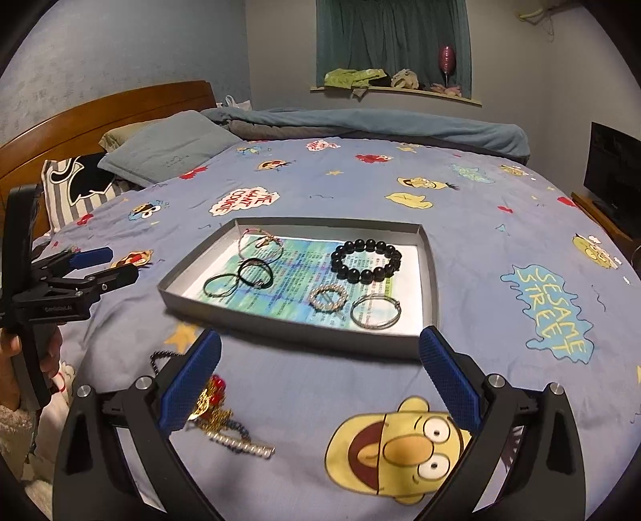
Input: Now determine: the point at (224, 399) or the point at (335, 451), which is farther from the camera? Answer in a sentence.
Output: Depth comparison of the point at (224, 399) and the point at (335, 451): the farther is the point at (224, 399).
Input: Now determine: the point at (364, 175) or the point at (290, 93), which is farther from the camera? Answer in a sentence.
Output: Depth comparison of the point at (364, 175) and the point at (290, 93): the farther is the point at (290, 93).
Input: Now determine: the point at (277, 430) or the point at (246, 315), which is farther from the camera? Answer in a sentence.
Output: Depth comparison of the point at (277, 430) and the point at (246, 315): the farther is the point at (246, 315).
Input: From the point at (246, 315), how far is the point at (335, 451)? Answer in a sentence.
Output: The actual distance between the point at (246, 315) and the point at (335, 451) is close to 13.3 centimeters.
